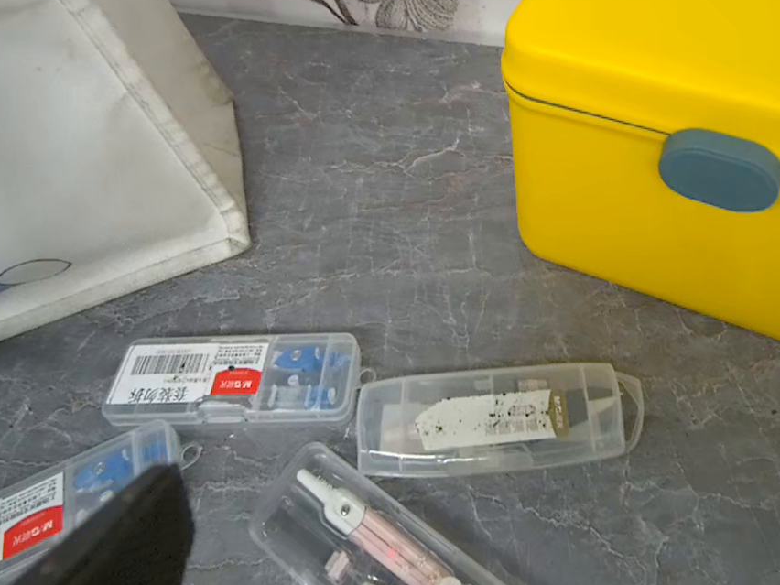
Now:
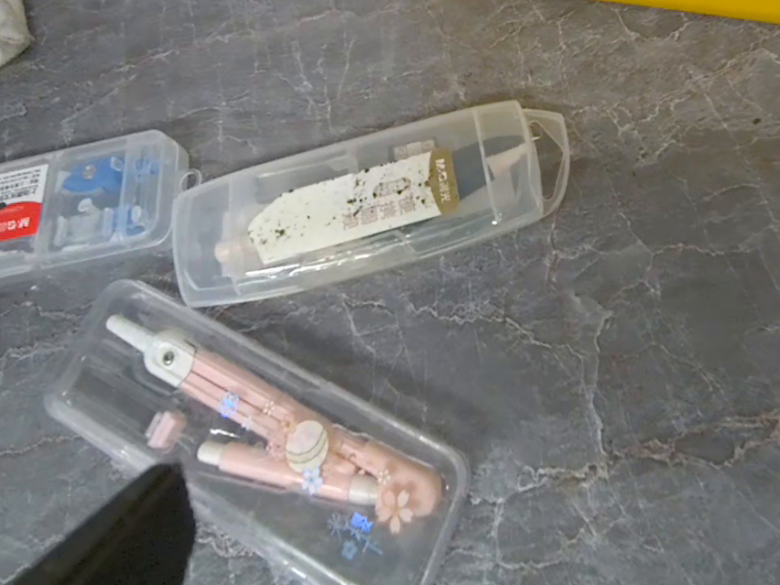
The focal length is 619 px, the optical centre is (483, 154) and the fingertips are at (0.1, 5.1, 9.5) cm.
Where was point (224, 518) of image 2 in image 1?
out of view
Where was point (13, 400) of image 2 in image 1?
[206, 524]
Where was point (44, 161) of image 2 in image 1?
[265, 340]
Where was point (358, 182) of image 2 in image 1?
[497, 401]
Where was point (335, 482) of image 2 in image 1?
out of view
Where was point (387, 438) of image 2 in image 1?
out of view
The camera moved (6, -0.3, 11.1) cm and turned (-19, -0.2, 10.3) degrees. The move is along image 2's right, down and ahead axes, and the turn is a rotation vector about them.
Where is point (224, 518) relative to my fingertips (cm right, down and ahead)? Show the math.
Match in image 1: out of view, so can't triangulate
Depth ~ 19.1 cm
Right of the camera ~ -8.0 cm
Down from the camera ~ 10.5 cm
From the fingertips = (right, down, depth) - fingertips = (-8.0, 10.5, 19.1) - (0.1, 5.1, 9.5) = (-8.1, 5.4, 9.6) cm
If I closed now, would that point be between the fingertips? no
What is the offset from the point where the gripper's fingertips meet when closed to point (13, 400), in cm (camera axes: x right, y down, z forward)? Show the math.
Match in image 1: (206, 524)
Lens distortion: small
Corrected for the turn = (206, 524) rotated by (19, 0.2, -10.3) degrees = (289, 320)
Parallax in x = 289 - 13 = 276 px
Pixels from centre = 289 - 483 = -194 px
Depth = (focal length * move right - pixels from centre * move ahead) / parallax = (619 * 6 - (-194) * 11.1) / 276 = (3714 - (-2153.4)) / 276 = 5867.4 / 276 = 21.3 cm
Right of the camera ~ -16.3 cm
Down from the camera ~ 7.9 cm
From the fingertips = (right, down, depth) - fingertips = (-16.3, 7.9, 21.3) - (0.1, 5.1, 9.5) = (-16.4, 2.8, 11.8) cm
If I closed now, would that point be between the fingertips? no
